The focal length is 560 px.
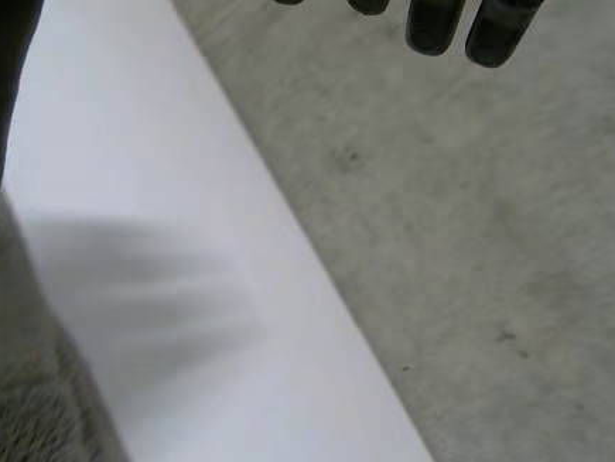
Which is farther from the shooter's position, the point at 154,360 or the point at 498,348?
the point at 498,348

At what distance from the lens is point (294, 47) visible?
21.31 inches

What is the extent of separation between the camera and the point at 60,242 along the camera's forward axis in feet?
0.769

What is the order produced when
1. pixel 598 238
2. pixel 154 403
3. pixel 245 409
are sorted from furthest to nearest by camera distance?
pixel 598 238
pixel 245 409
pixel 154 403

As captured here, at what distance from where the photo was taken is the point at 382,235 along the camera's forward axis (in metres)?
0.510

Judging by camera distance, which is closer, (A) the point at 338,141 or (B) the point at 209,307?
(B) the point at 209,307

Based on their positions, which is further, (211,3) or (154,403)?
(211,3)

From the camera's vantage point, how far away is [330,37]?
1.732 ft

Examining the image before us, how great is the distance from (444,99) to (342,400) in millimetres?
268

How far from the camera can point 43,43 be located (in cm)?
30.7

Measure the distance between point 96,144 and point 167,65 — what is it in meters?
0.189

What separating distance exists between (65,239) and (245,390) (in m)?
0.125

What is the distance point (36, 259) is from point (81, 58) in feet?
0.566

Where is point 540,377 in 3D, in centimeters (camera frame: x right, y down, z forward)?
(18.6, 11.7, 46.4)

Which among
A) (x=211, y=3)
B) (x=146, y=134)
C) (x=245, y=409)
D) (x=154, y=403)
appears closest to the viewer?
(x=154, y=403)

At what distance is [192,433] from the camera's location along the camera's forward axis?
244 millimetres

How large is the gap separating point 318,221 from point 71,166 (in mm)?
292

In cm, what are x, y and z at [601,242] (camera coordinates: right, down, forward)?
(22.7, 0.8, 44.9)

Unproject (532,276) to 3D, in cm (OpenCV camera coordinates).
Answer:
(18.1, 3.6, 46.7)

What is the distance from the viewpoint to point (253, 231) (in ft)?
1.406

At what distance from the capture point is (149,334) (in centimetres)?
25.4

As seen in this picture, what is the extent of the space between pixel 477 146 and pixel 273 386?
0.910 feet

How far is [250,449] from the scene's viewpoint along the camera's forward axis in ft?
0.902
